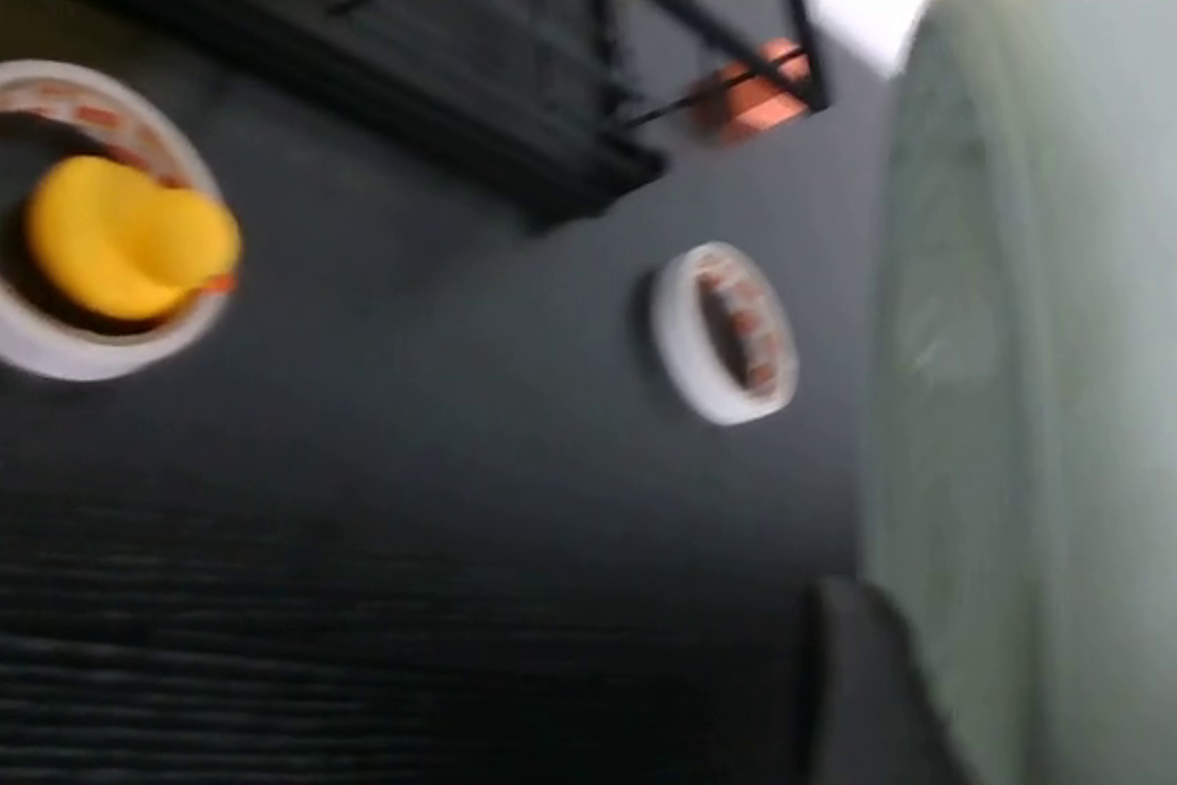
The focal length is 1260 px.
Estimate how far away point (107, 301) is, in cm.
37.9
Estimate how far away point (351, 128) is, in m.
0.507
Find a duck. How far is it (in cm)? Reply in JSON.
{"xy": [126, 243], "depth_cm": 38.1}
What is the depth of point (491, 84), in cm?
57.3
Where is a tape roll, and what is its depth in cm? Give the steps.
Pixel: (721, 326)
Edge pixels: (682, 255), (762, 415)
Size in the image = √((762 − 682)² + (415 − 255)²) = 179 px
Real size ≈ 9.4 cm
Distance from the camera = focal length × real size ÷ size in the image = 1260 × 9.4 ÷ 179 = 66.2 cm
